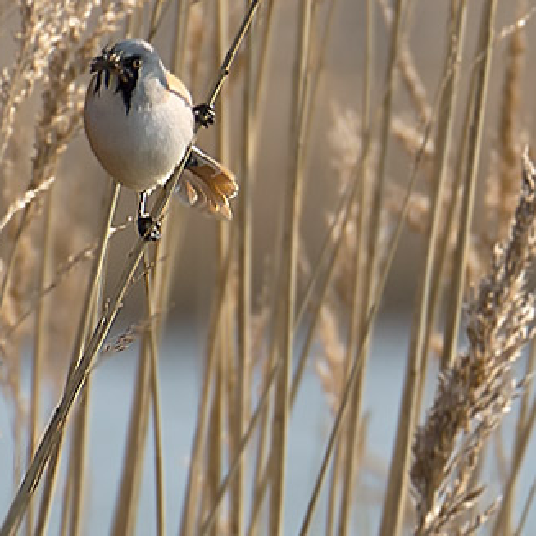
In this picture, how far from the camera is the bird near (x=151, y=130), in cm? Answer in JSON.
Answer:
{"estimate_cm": 114.2}
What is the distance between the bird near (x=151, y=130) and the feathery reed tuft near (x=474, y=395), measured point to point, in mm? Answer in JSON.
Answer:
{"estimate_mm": 167}
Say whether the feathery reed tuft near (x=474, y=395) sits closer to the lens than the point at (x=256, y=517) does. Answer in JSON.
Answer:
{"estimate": true}
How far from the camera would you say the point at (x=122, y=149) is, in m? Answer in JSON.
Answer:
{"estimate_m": 1.142}
